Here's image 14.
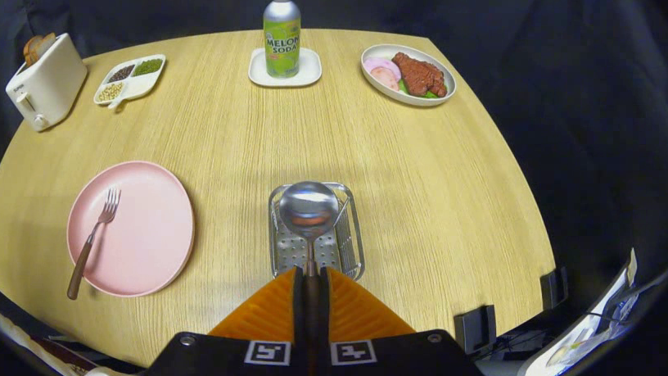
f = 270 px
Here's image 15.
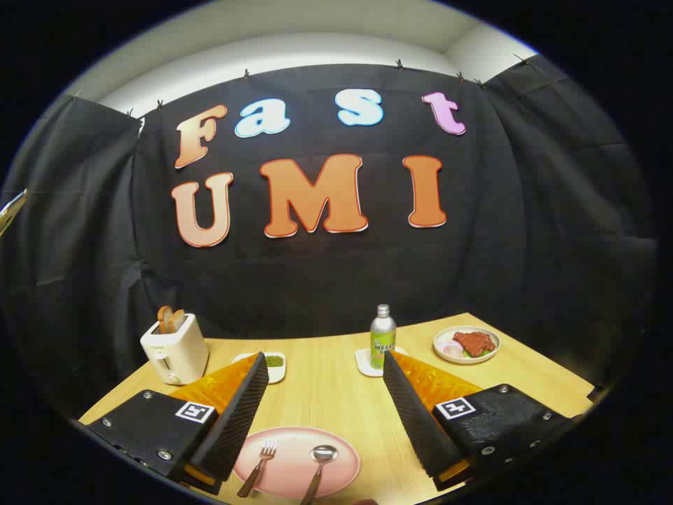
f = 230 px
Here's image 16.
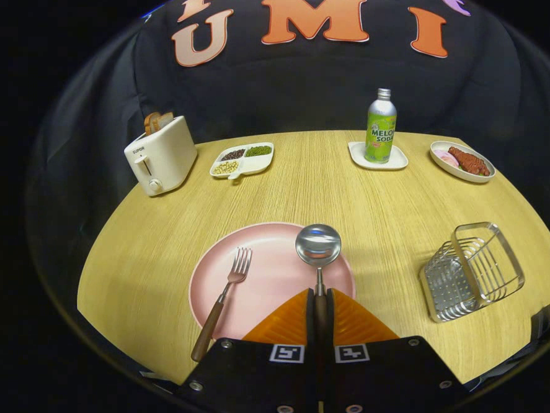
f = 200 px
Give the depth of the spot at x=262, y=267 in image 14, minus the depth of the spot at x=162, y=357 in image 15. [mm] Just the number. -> -60
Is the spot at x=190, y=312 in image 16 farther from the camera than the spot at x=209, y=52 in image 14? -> no
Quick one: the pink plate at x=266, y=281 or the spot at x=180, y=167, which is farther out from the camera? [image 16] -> spot at x=180, y=167
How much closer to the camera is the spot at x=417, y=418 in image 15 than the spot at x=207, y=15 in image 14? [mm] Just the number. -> 440
